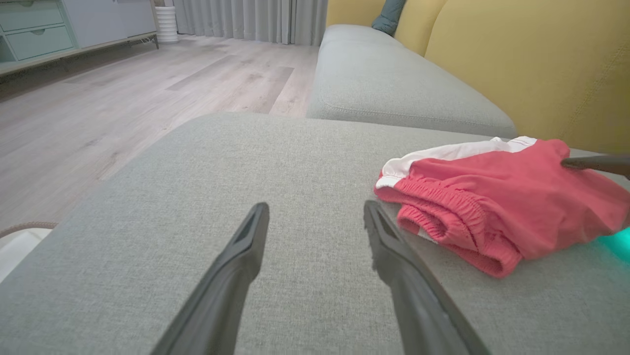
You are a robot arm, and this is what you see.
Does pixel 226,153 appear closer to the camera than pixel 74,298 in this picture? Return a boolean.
False
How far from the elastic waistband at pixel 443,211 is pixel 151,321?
23.0 centimetres
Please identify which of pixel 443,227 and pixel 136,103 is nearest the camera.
Pixel 443,227
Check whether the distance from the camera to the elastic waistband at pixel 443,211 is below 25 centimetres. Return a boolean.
True
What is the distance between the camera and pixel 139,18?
212.7 centimetres
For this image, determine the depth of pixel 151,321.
15.9 centimetres
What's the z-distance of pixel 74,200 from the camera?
71.9 centimetres
